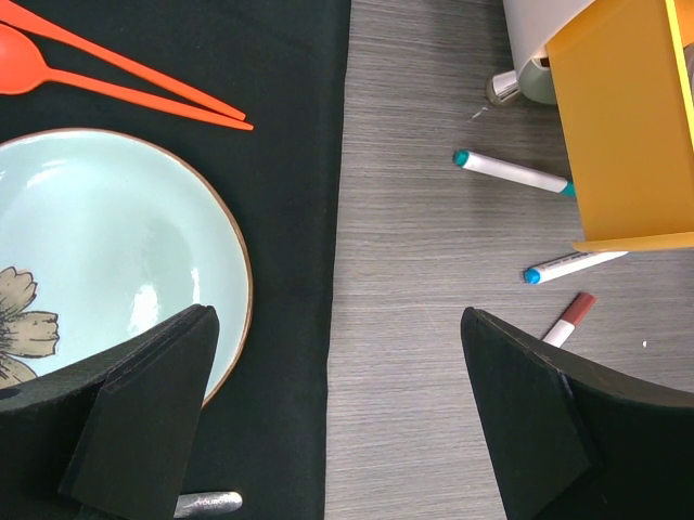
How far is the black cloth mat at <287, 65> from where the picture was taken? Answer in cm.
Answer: 29.7
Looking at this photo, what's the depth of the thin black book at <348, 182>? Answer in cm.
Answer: No thin black book visible.
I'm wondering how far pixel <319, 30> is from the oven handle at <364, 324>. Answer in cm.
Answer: No oven handle in this image.
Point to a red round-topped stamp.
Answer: Red round-topped stamp not found.
